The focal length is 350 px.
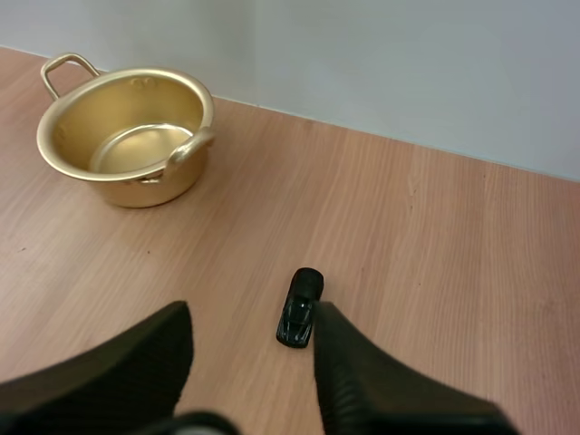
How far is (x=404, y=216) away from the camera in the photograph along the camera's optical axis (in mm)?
364

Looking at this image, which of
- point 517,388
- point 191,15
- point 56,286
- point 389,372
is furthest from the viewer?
point 191,15

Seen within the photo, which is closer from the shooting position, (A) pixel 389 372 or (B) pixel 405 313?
(A) pixel 389 372

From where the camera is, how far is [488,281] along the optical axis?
1.064ft

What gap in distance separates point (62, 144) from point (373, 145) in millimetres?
333

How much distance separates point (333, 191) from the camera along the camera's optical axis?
381 mm

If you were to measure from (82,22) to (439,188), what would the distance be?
1.585 ft

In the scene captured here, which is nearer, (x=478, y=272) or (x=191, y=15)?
(x=478, y=272)

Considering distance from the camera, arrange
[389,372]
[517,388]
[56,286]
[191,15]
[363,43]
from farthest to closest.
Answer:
[191,15] → [363,43] → [56,286] → [517,388] → [389,372]

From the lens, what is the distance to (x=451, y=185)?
388 mm

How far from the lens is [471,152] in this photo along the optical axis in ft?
1.340

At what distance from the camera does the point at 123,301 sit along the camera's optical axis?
310 mm

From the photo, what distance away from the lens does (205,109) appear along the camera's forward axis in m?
0.337

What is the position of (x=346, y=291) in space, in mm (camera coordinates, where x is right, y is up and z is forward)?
(49, -64, 318)

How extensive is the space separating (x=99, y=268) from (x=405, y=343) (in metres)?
0.284

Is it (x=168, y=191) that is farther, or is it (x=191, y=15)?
(x=191, y=15)

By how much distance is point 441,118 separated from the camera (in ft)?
1.264

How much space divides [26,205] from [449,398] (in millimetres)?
436

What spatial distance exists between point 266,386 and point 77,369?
21.8 centimetres

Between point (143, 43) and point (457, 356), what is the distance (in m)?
0.488

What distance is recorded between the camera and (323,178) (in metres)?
0.390

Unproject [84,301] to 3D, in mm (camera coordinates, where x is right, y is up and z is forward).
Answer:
(-184, -71, 309)

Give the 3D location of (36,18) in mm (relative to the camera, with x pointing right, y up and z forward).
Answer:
(-337, 267, 460)
